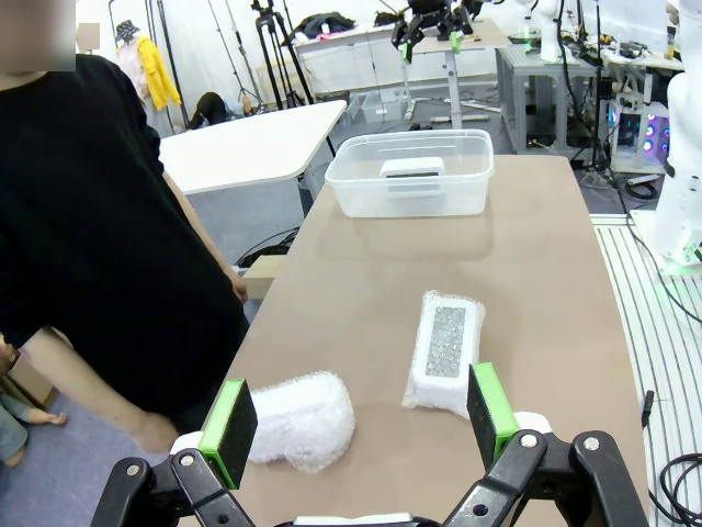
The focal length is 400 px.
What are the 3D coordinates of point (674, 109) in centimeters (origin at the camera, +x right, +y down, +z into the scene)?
(62.2, -31.3, 54.9)

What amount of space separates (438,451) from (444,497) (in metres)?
0.060

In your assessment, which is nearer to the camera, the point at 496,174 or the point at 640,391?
the point at 640,391

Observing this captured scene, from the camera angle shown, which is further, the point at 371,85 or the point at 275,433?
the point at 371,85

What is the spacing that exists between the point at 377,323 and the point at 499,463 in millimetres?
523

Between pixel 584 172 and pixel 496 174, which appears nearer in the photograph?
pixel 496 174

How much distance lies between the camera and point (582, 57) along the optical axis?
1887mm

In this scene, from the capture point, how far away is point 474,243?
69.7cm

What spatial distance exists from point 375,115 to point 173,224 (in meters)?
3.155

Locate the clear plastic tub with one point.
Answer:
(357, 194)

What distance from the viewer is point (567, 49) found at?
191.2cm

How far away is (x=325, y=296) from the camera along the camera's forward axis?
674 millimetres

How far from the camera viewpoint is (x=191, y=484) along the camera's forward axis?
86 millimetres

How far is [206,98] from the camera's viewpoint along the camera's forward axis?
12.895ft

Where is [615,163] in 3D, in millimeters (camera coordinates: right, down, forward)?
(1654, -678, 2084)

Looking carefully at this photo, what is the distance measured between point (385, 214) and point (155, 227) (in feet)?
1.448

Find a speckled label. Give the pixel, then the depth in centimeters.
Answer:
(446,349), 48.0 centimeters

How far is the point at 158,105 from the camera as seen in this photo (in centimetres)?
341.8

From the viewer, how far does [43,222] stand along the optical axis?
0.416 m
